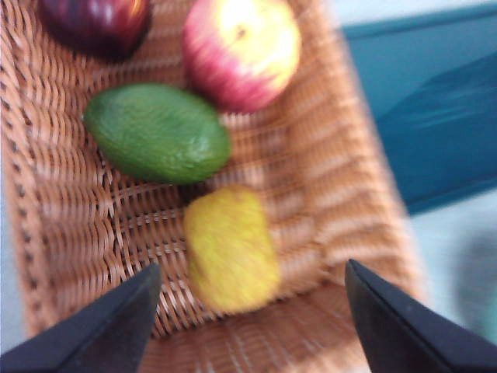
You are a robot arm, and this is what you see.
shift to point the fingers at the red-and-yellow apple = left by 1 centimetre and up by 7 centimetres
distance from fingertips to the golden oval fruit = 7 centimetres
vertical aim offset for the dark red fruit near (98,23), gripper frame = up by 9 centimetres
the flat green fruit near (156,132) distance (gripper tips) = 10 centimetres
approach-axis distance from the jaw tips to the wicker basket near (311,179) = 12 centimetres
the wicker basket left-right relation to gripper = right
the dark red fruit near (98,23) side relative to gripper (left/right) = left
